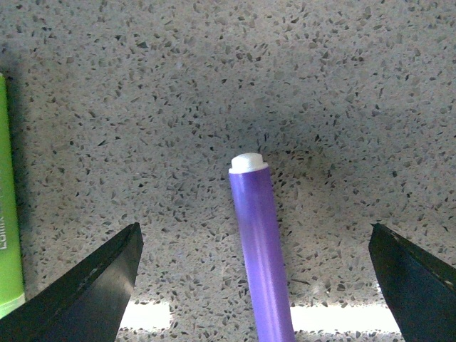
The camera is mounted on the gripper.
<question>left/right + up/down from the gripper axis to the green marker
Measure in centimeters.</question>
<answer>10.0 left, 2.9 down</answer>
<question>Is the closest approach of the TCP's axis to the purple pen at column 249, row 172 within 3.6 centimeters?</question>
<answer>yes</answer>
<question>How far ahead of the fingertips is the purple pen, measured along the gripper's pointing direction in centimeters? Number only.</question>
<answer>1.3</answer>
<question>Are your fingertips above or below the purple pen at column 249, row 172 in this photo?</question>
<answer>below</answer>
